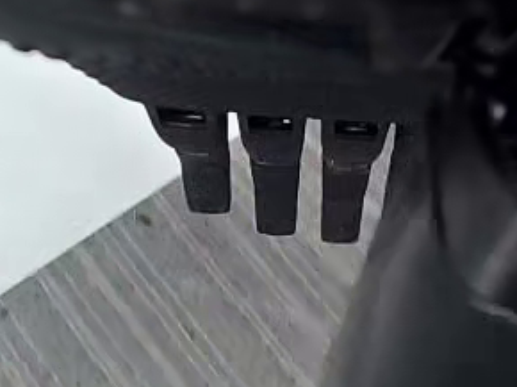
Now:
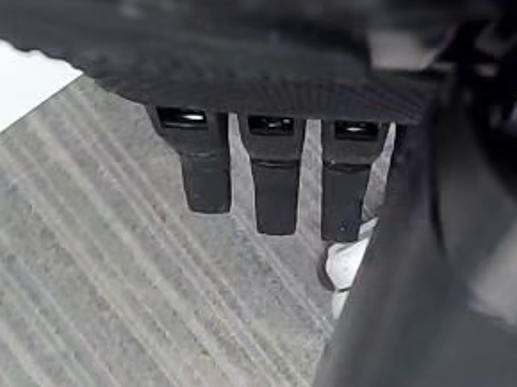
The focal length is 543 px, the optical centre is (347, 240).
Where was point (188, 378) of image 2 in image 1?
out of view
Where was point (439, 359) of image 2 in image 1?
on the gripper
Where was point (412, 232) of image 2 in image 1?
on the gripper
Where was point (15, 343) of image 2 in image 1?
out of view
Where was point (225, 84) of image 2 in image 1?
on the gripper
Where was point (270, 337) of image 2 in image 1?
out of view
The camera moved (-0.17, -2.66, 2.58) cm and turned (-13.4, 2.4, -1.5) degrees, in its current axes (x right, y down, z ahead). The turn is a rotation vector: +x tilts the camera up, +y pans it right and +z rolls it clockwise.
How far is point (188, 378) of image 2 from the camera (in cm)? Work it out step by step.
In image 1: out of view, so can't triangulate
Estimated depth ≈ 61.6 cm
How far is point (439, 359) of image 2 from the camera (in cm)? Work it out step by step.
In image 1: it moves with the camera, so can't triangulate
Estimated depth ≈ 6.3 cm
